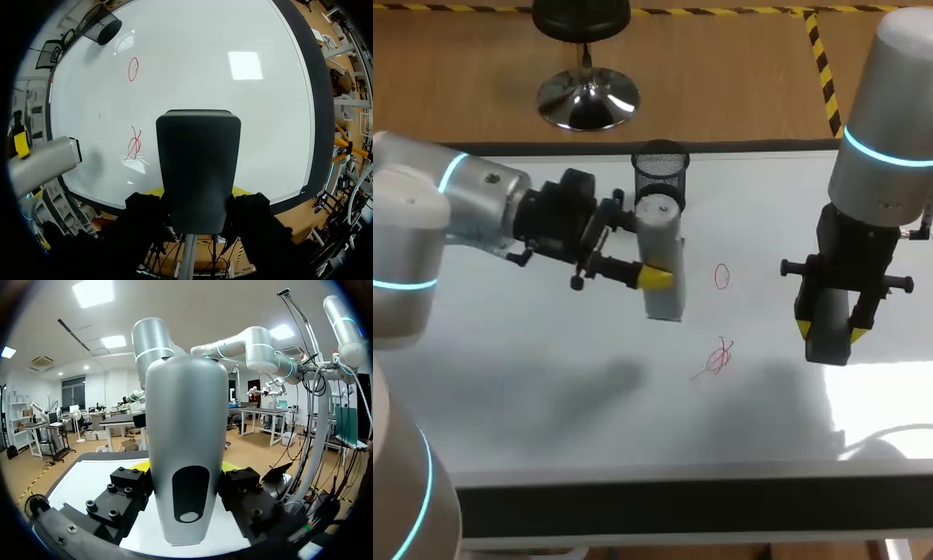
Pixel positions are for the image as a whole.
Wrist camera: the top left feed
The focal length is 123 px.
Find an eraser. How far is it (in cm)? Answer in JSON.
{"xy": [197, 168], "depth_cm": 7.8}
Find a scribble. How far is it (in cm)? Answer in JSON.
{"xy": [134, 146], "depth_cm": 20.8}
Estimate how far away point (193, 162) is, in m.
0.08
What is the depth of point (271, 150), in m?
0.19
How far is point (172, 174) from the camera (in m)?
0.08
